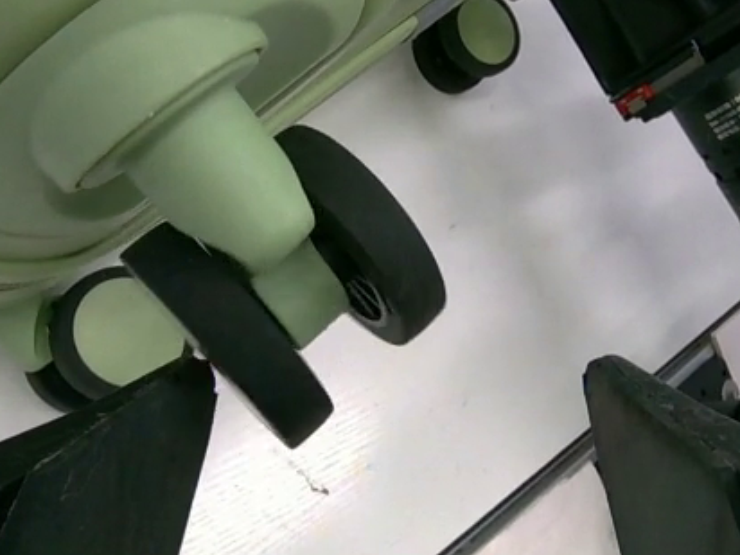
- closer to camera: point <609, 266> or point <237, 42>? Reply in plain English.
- Point <237, 42> is closer.
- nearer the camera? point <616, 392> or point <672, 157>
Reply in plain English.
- Point <616, 392>, it seems.
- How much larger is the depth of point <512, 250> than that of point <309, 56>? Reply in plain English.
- The gap is 330 millimetres.
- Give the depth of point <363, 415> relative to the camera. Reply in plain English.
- Looks like 391 millimetres.
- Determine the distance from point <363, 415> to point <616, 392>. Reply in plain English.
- Estimated: 275 millimetres.
